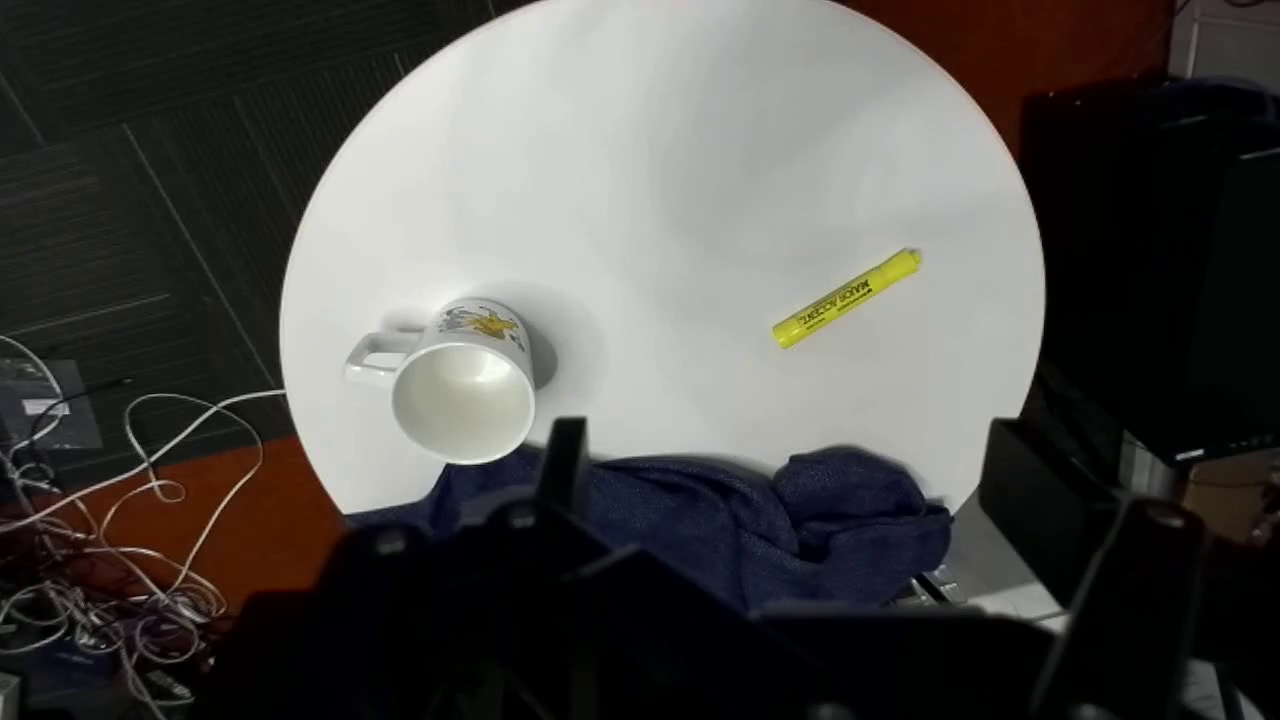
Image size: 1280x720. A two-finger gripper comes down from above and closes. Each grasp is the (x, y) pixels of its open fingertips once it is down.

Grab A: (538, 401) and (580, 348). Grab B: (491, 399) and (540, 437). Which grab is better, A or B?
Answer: B

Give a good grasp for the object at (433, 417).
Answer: [[503, 369], [531, 332]]

